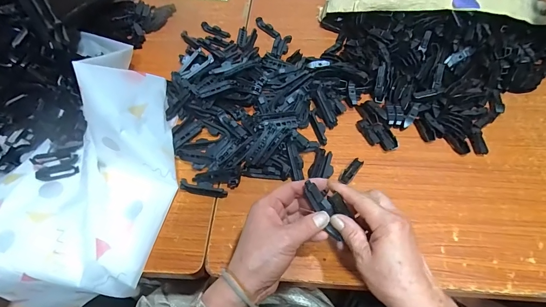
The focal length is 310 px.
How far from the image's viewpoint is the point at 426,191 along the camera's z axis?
45.2cm

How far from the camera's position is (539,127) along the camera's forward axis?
0.503 m

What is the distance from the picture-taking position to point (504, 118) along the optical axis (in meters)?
0.515

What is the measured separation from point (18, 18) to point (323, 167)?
690mm

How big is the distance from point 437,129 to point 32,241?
0.629 m

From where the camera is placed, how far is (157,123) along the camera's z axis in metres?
0.475

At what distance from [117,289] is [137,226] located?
0.089m

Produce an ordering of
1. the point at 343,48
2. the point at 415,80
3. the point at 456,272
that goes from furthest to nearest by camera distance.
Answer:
1. the point at 343,48
2. the point at 415,80
3. the point at 456,272

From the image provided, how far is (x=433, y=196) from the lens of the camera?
447 millimetres

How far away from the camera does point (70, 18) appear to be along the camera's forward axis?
59.9cm

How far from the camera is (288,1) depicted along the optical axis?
0.767 meters

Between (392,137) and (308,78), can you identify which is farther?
(308,78)

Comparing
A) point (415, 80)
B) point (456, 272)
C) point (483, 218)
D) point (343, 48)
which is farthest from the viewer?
point (343, 48)

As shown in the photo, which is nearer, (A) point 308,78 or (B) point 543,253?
(B) point 543,253

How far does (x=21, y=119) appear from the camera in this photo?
1.805 feet

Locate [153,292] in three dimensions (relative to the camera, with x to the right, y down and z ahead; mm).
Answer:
(-207, 239, 528)

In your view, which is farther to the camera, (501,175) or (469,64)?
(469,64)

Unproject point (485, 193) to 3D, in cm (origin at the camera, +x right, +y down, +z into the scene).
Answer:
(30.9, 5.9, 44.5)

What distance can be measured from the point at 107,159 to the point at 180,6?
18.12 inches

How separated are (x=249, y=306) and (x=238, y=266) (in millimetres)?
40

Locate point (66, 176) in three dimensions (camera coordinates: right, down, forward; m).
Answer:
(-0.334, 0.037, 0.494)

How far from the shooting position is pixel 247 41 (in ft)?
2.137

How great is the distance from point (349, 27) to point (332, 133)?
0.272 m
